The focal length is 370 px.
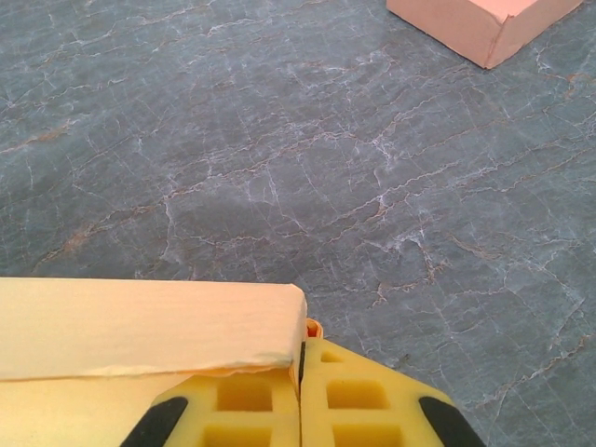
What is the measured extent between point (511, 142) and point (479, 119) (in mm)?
26

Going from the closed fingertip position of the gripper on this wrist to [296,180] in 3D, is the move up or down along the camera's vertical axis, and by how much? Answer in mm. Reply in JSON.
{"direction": "up", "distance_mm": 62}

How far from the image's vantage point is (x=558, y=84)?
259 millimetres

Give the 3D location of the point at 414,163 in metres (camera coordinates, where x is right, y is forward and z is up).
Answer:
(0.074, 0.239, 0.037)

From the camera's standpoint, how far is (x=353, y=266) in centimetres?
21.1

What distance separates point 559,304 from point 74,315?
22.1 cm

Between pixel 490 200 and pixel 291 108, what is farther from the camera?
pixel 291 108

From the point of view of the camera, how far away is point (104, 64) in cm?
30.5

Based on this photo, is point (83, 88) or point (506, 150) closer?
point (506, 150)

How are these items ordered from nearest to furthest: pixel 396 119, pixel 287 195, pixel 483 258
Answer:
pixel 483 258 → pixel 287 195 → pixel 396 119

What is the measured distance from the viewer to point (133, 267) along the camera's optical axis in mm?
221

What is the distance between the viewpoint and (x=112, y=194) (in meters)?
0.246

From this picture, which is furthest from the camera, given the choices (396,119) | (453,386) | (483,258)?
(396,119)

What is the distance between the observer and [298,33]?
30.5 centimetres

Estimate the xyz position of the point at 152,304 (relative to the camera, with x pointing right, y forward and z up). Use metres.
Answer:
(-0.036, 0.088, -0.021)

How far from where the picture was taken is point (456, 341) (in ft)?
0.620

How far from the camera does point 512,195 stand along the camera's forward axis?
0.733ft

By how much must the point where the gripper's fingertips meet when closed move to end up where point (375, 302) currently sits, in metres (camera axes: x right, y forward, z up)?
(0.040, 0.107, -0.010)

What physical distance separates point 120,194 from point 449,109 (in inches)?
9.28

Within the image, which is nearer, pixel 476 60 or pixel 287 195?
pixel 287 195

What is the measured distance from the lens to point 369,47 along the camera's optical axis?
0.952 ft

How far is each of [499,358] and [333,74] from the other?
0.724 feet

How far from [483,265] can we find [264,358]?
0.566 feet

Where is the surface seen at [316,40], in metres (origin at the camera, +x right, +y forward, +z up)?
(0.012, 0.299, 0.148)

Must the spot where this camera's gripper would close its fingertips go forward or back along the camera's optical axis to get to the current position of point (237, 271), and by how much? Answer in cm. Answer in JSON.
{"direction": "forward", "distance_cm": 12.2}

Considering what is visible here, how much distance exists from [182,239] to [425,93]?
0.198 m

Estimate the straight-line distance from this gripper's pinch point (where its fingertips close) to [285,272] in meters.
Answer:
0.120
